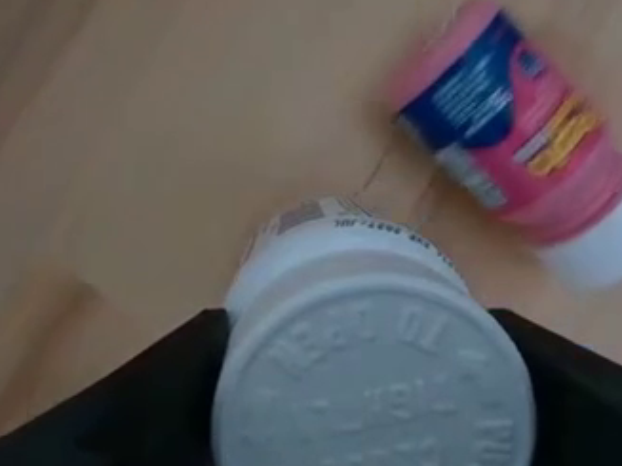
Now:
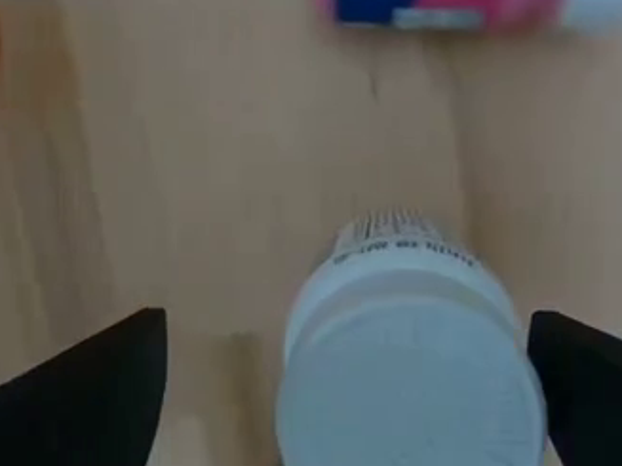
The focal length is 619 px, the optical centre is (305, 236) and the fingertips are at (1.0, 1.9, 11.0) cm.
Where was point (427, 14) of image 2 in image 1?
[470, 166]
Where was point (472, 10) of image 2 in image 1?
[500, 193]
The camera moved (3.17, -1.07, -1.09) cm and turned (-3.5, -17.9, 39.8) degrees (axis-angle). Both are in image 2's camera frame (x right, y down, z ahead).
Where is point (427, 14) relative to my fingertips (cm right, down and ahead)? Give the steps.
Same point in image 1: (470, 166)
Lens distortion: small
Corrected for the turn = (470, 166) rotated by (3.5, 17.9, -39.8) degrees = (576, -54)
Disparity in x = 576 - 427 = 149 px
Pixels from centre = 576 - 305 = 271 px
Depth = (focal length * move right - pixels from centre * move ahead) / disparity = (619 * 3.17 - 271 * (-1.09)) / 149 = (1962.23 - (-295.39)) / 149 = 2257.62 / 149 = 15.2 cm
Right of the camera = (x - centre x) * depth / focal length = (427 - 305) * 15.2 / 619 = 3.0 cm
Down from the camera = (y - centre y) * depth / focal length = (14 - 236) * 15.2 / 619 = -5.5 cm
From the fingertips = (right, down, depth) - fingertips = (3.0, -5.5, 15.2) - (1.0, 1.9, 11.0) = (2.0, -7.4, 4.2) cm
Would the fingertips close on that exact spot? no
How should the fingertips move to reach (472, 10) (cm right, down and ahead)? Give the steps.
Same point in image 1: (500, 193)
Lens distortion: small
Corrected for the turn = (500, 193) rotated by (3.5, 17.9, -39.8) degrees = (626, -57)
Disparity in x = 626 - 472 = 154 px
Pixels from centre = 626 - 305 = 321 px
Depth = (focal length * move right - pixels from centre * move ahead) / disparity = (619 * 3.17 - 321 * (-1.09)) / 154 = (1962.23 - (-349.89)) / 154 = 2312.12 / 154 = 15.0 cm
Right of the camera = (x - centre x) * depth / focal length = (472 - 305) * 15.0 / 619 = 4.0 cm
Down from the camera = (y - centre y) * depth / focal length = (10 - 236) * 15.0 / 619 = -5.5 cm
From the fingertips = (right, down, depth) - fingertips = (4.0, -5.5, 15.0) - (1.0, 1.9, 11.0) = (3.0, -7.4, 4.0) cm
Would the fingertips close on that exact spot? no
